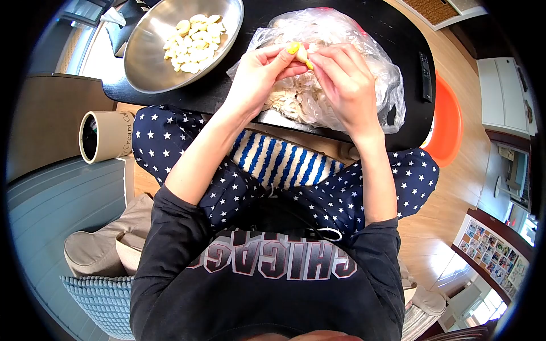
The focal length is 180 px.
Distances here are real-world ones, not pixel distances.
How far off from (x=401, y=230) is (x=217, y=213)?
109.9 cm

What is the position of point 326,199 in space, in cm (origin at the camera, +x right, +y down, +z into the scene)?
(13.3, 5.8, 43.8)

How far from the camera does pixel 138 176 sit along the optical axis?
0.765 metres

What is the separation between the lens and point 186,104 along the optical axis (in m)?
0.304

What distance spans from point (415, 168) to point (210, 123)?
0.386 metres

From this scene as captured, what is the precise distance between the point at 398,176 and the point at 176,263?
43.4 centimetres

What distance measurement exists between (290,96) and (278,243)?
0.810 feet

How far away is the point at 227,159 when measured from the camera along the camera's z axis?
0.403 metres

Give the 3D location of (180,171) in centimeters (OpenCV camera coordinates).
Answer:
(-14.6, -0.8, 24.1)

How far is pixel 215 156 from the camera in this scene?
238 mm

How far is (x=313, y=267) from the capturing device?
225mm

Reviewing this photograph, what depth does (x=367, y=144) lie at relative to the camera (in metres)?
0.203

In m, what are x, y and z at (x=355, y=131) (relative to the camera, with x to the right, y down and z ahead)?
(0.101, -0.056, 0.197)

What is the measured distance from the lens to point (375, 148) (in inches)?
8.09

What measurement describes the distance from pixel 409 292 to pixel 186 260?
2.933 feet

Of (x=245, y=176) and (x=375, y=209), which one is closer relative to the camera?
(x=375, y=209)

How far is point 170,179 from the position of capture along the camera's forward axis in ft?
0.828

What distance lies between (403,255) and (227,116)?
1.395m

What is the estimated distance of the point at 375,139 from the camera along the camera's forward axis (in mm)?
199
